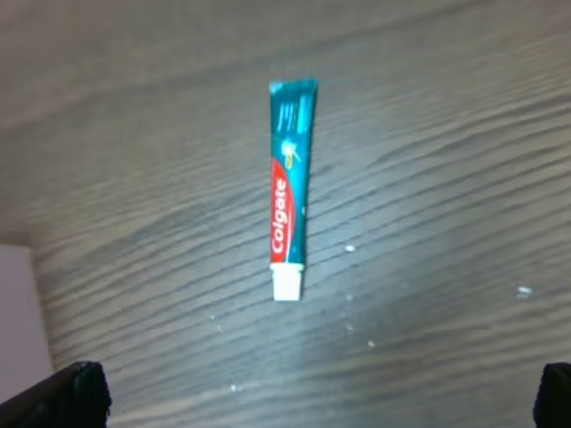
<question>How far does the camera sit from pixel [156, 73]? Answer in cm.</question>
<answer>Pixel [156, 73] sits about 36.1 centimeters away.</answer>
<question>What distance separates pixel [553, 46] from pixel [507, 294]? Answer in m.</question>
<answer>About 0.170 meters, straight-line.</answer>
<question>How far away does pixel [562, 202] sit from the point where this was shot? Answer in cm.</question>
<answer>Pixel [562, 202] sits about 30.9 centimeters away.</answer>
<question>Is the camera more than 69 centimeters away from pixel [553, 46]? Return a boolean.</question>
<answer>false</answer>
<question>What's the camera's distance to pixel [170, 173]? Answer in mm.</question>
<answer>The depth is 349 millimeters.</answer>
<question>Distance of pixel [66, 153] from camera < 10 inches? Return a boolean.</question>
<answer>false</answer>
